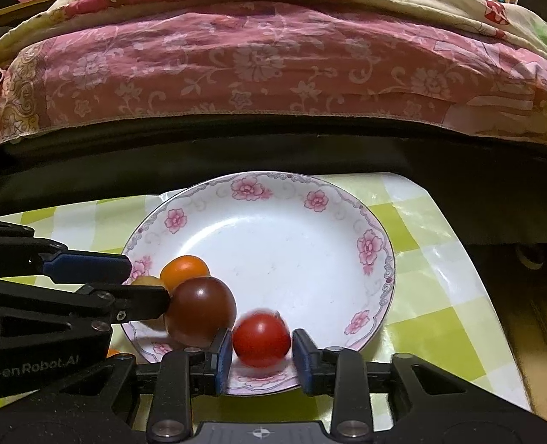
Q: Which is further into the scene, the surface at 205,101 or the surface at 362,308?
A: The surface at 205,101 is the farther one.
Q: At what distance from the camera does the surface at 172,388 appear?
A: Close to 69 millimeters.
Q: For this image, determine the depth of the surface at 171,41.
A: The camera is 244 millimeters from the surface at 171,41.
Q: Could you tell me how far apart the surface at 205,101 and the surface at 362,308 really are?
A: Estimated: 217 millimeters.
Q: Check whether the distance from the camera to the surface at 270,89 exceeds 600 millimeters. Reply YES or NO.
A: NO
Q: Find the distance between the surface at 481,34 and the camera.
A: Maybe 260 millimeters.
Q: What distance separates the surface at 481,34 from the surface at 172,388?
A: Roughly 424 millimeters in a straight line.
